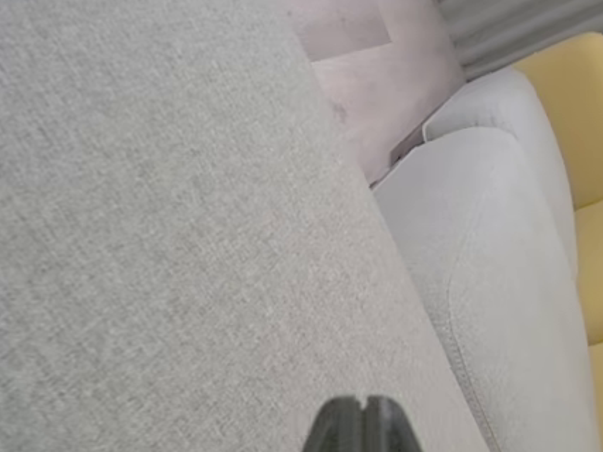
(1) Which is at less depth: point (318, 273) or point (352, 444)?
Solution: point (352, 444)
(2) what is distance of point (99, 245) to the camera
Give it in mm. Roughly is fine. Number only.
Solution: 184
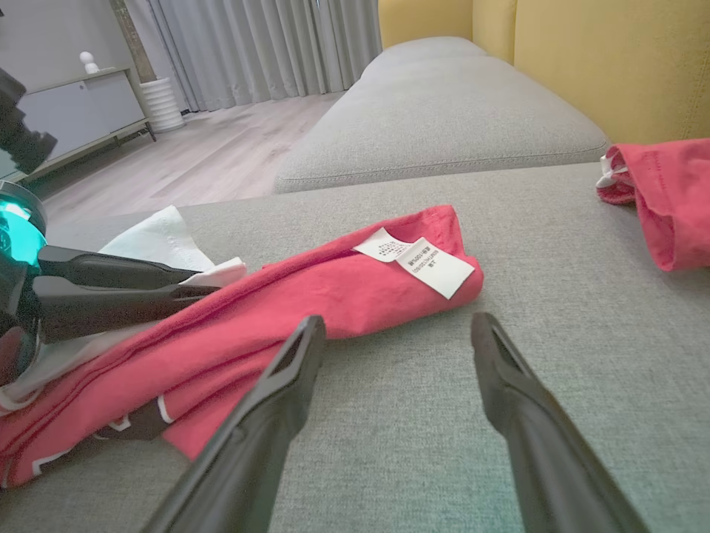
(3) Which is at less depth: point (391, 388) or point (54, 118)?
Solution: point (391, 388)
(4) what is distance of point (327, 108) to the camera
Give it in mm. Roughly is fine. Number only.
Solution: 2870
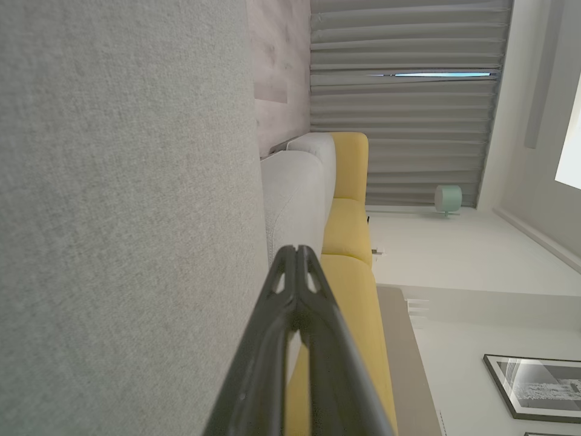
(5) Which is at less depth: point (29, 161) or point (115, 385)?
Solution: point (29, 161)
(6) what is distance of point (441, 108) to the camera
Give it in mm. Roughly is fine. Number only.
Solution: 3280
